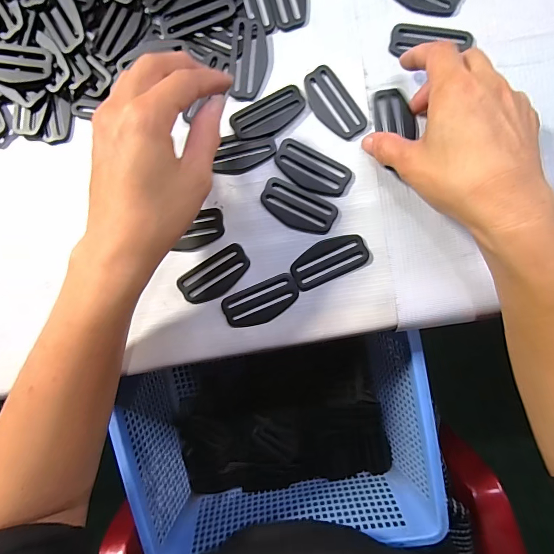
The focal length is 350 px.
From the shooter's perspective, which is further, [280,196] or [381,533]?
[381,533]

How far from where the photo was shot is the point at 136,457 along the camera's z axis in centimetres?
33.8

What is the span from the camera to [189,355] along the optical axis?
266mm

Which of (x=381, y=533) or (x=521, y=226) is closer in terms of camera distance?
(x=521, y=226)

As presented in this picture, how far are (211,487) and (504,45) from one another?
0.529 meters

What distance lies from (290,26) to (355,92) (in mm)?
73

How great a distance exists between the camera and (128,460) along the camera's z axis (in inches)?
12.83

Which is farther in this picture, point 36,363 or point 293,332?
point 293,332

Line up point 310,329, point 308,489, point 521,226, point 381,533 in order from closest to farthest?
point 521,226 < point 310,329 < point 381,533 < point 308,489

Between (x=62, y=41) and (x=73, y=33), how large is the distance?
0.035 feet

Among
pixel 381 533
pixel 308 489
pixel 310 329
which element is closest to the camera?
pixel 310 329

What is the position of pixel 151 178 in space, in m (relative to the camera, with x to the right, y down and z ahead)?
(-0.065, -0.050, 0.176)

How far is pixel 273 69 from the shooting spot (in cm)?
28.0

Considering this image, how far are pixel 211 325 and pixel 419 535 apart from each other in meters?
0.297

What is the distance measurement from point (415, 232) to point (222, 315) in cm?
16.2

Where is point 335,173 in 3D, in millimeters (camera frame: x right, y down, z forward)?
(44, -80, 274)

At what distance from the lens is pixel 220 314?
27.0 cm

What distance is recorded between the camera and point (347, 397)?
41.0 cm

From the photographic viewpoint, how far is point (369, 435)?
1.344ft

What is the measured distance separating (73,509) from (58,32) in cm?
36.0

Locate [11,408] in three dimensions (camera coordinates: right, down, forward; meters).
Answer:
(-0.161, 0.080, 0.198)

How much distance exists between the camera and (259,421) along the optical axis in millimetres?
414

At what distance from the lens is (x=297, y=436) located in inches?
16.31
